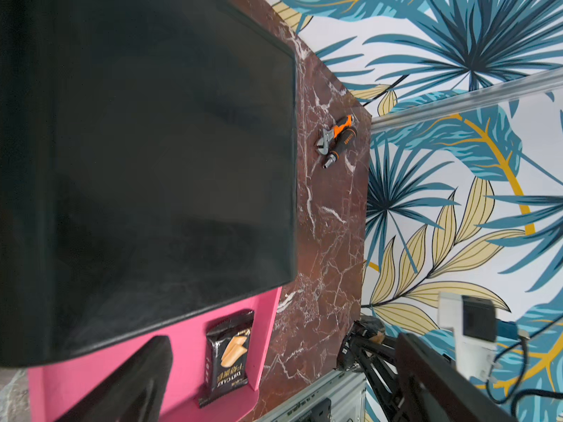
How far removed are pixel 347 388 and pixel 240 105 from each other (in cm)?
76.1

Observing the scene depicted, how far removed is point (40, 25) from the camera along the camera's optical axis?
97mm

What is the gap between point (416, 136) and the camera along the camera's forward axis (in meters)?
0.735

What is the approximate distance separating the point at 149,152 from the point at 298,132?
41.6 centimetres

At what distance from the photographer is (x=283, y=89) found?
0.643 ft

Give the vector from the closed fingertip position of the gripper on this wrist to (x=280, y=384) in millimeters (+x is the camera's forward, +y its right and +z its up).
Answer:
(372, -2, -272)

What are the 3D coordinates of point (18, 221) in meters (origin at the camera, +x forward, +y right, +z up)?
(0.095, -0.106, -0.004)

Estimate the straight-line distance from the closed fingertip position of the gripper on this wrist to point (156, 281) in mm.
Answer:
75

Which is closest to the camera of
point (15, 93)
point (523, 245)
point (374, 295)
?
point (15, 93)

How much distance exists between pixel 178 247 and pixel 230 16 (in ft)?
0.476

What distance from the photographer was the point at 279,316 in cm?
46.5

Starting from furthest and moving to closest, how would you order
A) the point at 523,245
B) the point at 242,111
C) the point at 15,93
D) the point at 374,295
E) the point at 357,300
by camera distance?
1. the point at 374,295
2. the point at 357,300
3. the point at 523,245
4. the point at 242,111
5. the point at 15,93

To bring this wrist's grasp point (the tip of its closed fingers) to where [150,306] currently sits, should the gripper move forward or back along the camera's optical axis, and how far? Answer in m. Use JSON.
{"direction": "forward", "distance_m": 0.029}

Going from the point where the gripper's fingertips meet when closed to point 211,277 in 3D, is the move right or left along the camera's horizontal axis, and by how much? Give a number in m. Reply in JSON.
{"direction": "left", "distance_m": 0.045}

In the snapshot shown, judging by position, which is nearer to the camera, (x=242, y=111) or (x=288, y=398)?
(x=242, y=111)

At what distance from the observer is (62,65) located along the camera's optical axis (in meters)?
0.101

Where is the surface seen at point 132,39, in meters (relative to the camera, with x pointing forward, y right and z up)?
(0.118, -0.075, 0.080)

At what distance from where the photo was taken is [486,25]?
0.450 m

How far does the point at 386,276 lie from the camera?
0.740 metres

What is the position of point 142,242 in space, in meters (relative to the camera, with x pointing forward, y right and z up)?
(0.122, -0.072, -0.015)

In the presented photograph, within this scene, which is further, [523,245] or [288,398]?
[523,245]

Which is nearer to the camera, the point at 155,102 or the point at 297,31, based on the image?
the point at 155,102

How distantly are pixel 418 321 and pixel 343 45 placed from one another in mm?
697

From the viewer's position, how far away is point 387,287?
737 millimetres

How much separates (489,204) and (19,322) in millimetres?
804

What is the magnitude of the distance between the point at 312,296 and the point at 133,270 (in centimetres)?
47.8

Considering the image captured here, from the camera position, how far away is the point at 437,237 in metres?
0.661
